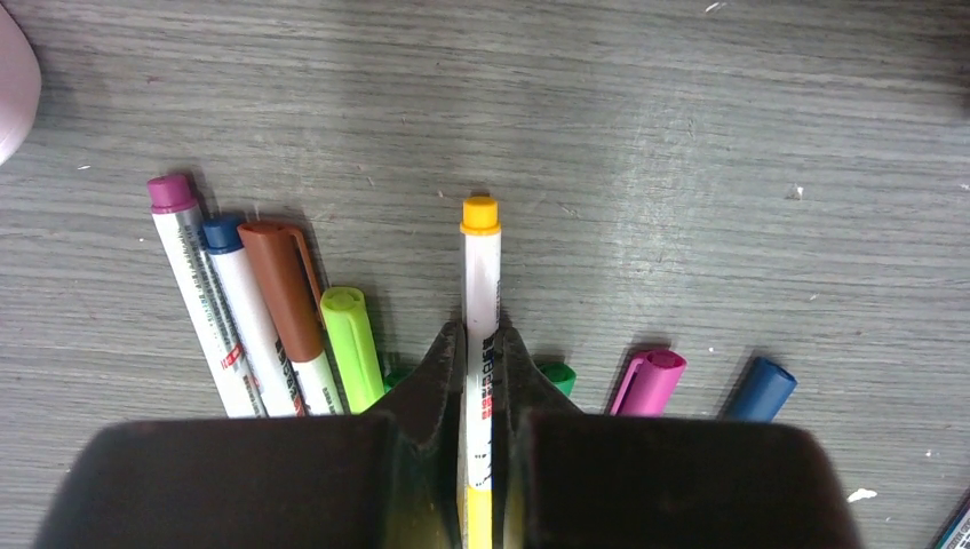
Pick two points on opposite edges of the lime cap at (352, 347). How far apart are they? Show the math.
Actual size ~ 1.2 cm
Edges: (333, 353), (374, 342)
Size in pixels = sqrt((374 - 333)**2 + (353 - 342)**2) = 42 px
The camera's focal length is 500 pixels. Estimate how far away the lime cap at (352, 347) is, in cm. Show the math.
Distance from the camera = focal length * actual size / size in pixels = 500 * 1.2 / 42 = 14.3 cm
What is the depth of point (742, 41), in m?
0.114
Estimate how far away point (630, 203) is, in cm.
13.2
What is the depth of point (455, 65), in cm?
11.6
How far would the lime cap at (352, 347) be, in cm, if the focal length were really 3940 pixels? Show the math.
Distance from the camera = focal length * actual size / size in pixels = 3940 * 1.2 / 42 = 112.6 cm
